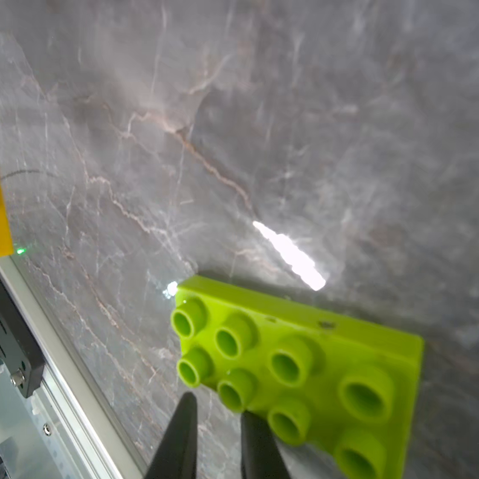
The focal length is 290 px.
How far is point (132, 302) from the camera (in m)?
0.120
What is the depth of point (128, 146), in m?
0.096
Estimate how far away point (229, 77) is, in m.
0.068
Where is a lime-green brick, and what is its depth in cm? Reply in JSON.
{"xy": [308, 367], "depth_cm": 6.3}
